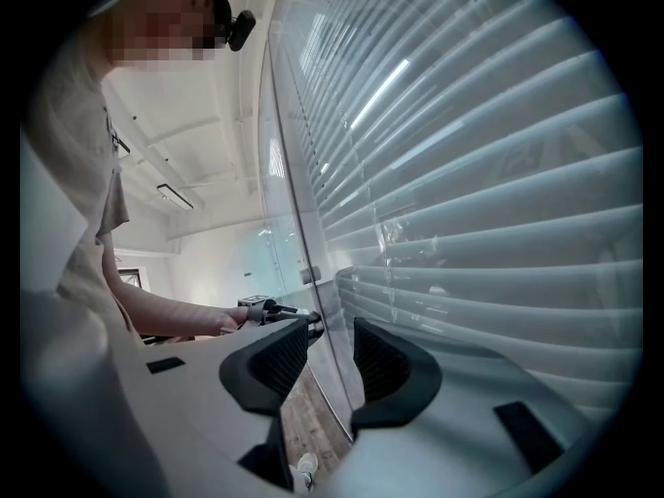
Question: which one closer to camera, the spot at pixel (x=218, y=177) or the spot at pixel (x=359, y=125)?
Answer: The spot at pixel (x=359, y=125)

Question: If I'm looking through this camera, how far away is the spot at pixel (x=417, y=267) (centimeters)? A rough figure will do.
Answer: 11 centimeters

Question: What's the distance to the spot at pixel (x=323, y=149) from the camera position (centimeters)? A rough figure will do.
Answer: 21 centimeters

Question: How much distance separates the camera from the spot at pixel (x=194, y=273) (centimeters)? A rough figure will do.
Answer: 330 centimeters

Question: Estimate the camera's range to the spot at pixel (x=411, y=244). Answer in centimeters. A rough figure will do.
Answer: 11 centimeters

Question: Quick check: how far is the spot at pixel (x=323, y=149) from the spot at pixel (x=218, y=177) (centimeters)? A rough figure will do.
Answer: 403 centimeters

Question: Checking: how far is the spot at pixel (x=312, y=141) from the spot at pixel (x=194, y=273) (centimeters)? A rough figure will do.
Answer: 502 centimeters

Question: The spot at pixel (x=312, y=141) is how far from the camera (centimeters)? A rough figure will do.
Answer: 23 centimeters

